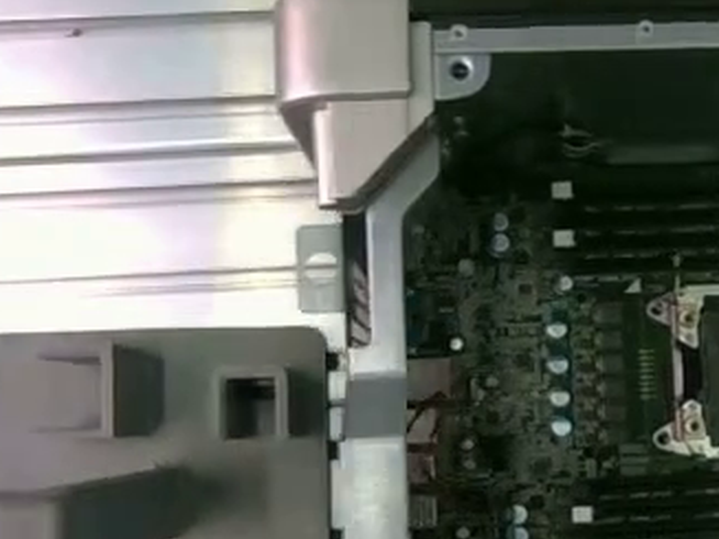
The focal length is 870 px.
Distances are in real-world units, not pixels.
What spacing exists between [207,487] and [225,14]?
0.215 metres

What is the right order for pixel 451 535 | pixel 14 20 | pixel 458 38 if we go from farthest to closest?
pixel 14 20
pixel 451 535
pixel 458 38

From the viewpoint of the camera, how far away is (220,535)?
38.5cm

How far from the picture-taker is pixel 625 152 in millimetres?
365

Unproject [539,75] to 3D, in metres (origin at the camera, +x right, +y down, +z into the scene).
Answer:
(0.053, -0.056, 0.256)

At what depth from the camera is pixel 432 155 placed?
0.248m

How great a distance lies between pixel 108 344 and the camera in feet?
1.195

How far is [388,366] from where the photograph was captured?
0.239 m

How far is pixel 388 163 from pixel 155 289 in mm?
202

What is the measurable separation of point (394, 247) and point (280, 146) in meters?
0.182

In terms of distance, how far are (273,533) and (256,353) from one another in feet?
0.263

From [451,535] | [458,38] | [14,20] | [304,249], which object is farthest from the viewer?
[14,20]

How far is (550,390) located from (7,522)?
211mm

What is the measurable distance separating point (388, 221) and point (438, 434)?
0.482ft

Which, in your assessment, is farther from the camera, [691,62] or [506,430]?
[506,430]

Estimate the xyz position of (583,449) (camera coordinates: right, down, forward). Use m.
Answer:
(0.096, 0.077, 0.359)

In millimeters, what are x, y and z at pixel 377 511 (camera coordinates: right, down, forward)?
(4, 62, 219)

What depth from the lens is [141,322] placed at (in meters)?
0.409

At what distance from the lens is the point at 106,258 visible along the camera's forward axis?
41.6cm

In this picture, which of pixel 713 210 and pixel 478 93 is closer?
pixel 478 93

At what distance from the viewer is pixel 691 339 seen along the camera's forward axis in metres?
0.359

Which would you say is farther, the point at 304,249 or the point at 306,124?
the point at 304,249

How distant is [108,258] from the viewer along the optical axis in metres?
0.416
